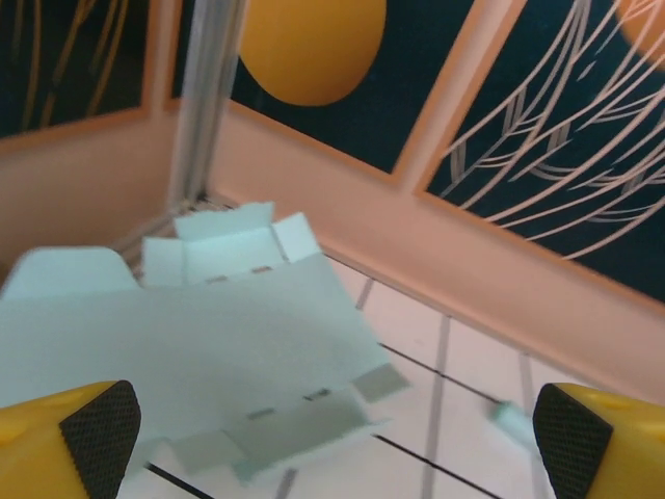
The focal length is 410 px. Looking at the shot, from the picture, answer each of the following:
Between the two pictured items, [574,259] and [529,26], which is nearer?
[529,26]

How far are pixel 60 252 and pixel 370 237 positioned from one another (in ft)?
1.08

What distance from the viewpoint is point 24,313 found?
304 mm

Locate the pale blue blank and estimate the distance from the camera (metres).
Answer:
[208,343], 0.335 metres

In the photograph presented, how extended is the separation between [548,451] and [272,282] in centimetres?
33.0

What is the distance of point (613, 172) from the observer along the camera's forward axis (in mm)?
406

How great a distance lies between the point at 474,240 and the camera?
0.48 metres

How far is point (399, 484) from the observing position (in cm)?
30.4

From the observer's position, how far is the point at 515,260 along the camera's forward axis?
1.562ft

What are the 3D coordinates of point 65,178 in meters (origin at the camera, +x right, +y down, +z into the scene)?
(-0.228, -0.063, 0.351)

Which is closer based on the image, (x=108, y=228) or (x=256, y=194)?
(x=108, y=228)

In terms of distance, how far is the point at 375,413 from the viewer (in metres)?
0.35

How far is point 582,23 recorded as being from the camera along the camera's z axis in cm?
35.9

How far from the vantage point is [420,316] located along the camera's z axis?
472 millimetres

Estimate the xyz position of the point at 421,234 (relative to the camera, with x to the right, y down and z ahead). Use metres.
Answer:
(0.110, -0.021, 0.497)

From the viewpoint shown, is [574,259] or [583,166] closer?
[583,166]

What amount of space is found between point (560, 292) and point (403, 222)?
0.20m

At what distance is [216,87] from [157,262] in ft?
0.73
